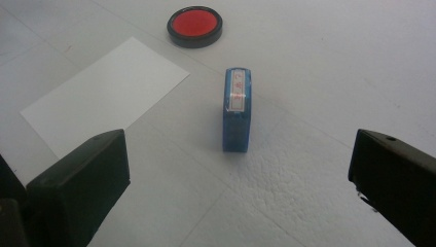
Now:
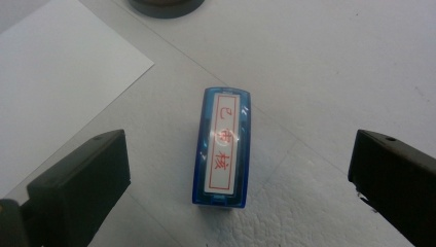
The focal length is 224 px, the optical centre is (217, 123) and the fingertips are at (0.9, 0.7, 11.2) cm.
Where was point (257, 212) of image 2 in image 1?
[262, 154]
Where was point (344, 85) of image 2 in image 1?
[316, 80]
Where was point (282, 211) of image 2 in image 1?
[279, 153]
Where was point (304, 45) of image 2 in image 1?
[288, 58]
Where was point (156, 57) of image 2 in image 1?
[191, 70]
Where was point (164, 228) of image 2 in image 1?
[202, 166]
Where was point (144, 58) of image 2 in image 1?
[183, 71]
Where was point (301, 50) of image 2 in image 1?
[286, 61]
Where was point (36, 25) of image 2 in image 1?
[114, 57]
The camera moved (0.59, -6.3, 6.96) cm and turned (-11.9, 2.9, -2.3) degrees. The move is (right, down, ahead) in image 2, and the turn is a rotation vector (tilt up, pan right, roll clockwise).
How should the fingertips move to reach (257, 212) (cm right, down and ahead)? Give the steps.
Same point in image 1: (262, 154)
Lens distortion: small
Without the rotation = (262, 154) rotated by (11.9, -2.9, 2.3) degrees = (250, 109)
Shift in y = 109 − 212 = -103 px
Pixels from centre = 109 − 123 = -14 px
Depth = (focal length × move down − pixels from centre × move ahead) / shift = (224 × (-6.3) − (-14) × 6.96) / (-103) = (-1411.2 − (-97.44)) / (-103) = -1313.76 / (-103) = 12.8 cm
Right of the camera = (x − centre x) × depth / focal length = (257 − 217) × 12.8 / 224 = 2.3 cm
Down from the camera = (y − centre y) × depth / focal length = (212 − 123) × 12.8 / 224 = 5.1 cm
From the fingertips = (right, down, depth) − fingertips = (2.3, 5.1, 12.8) − (0.9, 0.7, 11.2) = (1.4, 4.4, 1.6) cm
Between the fingers? no
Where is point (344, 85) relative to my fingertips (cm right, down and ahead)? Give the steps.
Same point in image 1: (316, 80)
Lens distortion: small
Without the rotation = (316, 80) rotated by (11.9, -2.9, 2.3) degrees = (311, 35)
Shift in y = 35 − 85 = -50 px
Pixels from centre = 35 − 123 = -88 px
Depth = (focal length × move down − pixels from centre × move ahead) / shift = (224 × (-6.3) − (-88) × 6.96) / (-50) = (-1411.2 − (-612.48)) / (-50) = -798.72 / (-50) = 16.0 cm
Right of the camera = (x − centre x) × depth / focal length = (344 − 217) × 16.0 / 224 = 9.1 cm
Down from the camera = (y − centre y) × depth / focal length = (85 − 123) × 16.0 / 224 = -2.7 cm
From the fingertips = (right, down, depth) − fingertips = (9.1, -2.7, 16.0) − (0.9, 0.7, 11.2) = (8.2, -3.4, 4.8) cm
Between the fingers? no
